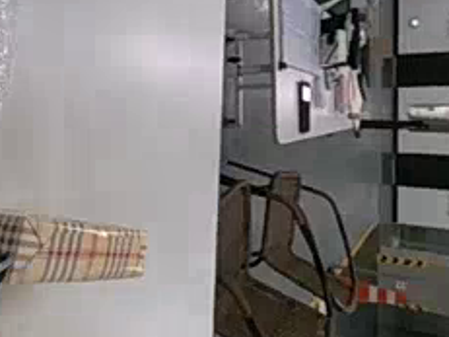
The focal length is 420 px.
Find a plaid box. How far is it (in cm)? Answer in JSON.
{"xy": [63, 250], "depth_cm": 21.6}
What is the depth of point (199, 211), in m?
0.551
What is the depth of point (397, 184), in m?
9.022
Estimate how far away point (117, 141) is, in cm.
41.7
